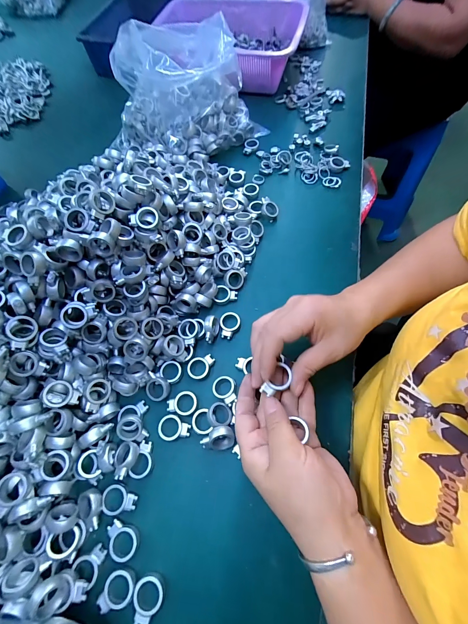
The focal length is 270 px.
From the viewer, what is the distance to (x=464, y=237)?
264 millimetres

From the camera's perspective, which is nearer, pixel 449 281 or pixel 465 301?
pixel 465 301

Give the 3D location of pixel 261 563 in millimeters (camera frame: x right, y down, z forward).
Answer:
(25, 231, 253)

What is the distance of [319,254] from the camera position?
385 millimetres

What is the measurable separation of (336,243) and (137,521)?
15.96 inches

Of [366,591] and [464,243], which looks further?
[464,243]

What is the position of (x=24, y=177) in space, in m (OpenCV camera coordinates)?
(-0.457, -0.294, 0.580)

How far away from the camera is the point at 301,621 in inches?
9.17

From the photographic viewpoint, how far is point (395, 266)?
0.951 ft

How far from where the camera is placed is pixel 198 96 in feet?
1.405

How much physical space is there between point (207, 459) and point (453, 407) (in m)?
0.223

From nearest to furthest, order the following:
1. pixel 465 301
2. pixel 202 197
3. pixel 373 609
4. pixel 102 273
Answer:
pixel 373 609, pixel 465 301, pixel 102 273, pixel 202 197

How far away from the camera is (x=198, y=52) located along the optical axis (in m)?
0.450

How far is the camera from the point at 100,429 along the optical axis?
0.922 feet

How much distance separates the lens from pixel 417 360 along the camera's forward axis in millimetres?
213

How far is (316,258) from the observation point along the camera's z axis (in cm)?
38.3

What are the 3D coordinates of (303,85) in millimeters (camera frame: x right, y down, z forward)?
(136, -445, 521)

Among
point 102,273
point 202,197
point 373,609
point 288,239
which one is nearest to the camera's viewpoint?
point 373,609

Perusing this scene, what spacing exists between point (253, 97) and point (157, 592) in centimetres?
74.6

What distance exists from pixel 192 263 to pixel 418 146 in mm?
1091

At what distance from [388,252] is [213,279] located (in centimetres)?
110.9

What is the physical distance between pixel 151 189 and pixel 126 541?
14.38 inches

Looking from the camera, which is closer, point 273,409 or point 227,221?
point 273,409
